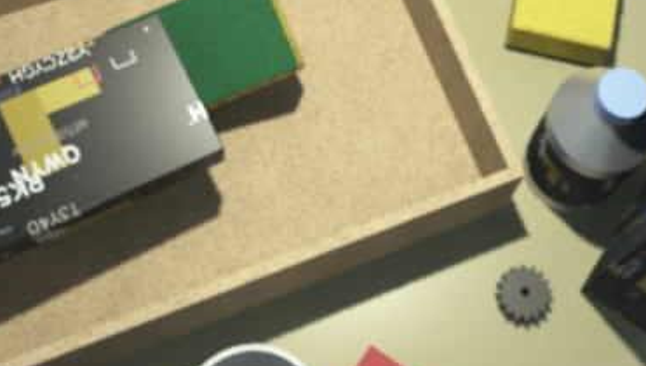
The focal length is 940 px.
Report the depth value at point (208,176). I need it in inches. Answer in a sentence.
Relative to the camera, point (208,176) sits at a depth of 25.4 in.
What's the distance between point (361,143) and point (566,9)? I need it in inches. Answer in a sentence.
The estimated distance from point (566,9) to point (361,143) is 6.8 in.
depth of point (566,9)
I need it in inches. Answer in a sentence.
From where the picture was taken, point (566,9) is about 25.0 in away.
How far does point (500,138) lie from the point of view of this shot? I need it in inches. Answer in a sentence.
The depth of point (500,138) is 22.5 in.
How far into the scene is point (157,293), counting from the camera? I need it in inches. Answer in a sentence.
Measured from the camera, point (157,293) is 24.5 in away.
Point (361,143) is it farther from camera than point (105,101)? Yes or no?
Yes
